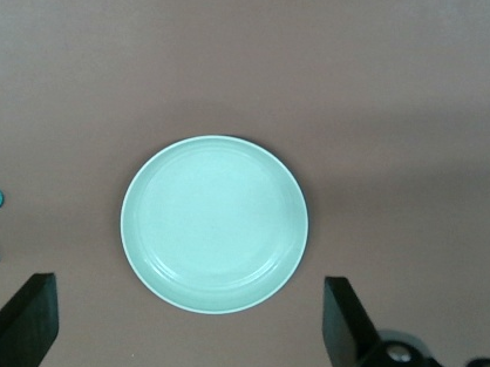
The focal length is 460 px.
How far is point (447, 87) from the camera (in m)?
0.481
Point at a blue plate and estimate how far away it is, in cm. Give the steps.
Position in the image: (215, 219)
Edge pixels: (121, 225), (307, 225)
Apparent span = 307 - 121 = 186 px
Real span ≈ 19.8 cm
Depth = focal length × real span / apparent span = 460 × 19.8 / 186 = 49.0 cm
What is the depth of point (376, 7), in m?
0.470
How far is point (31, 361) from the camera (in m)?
0.130
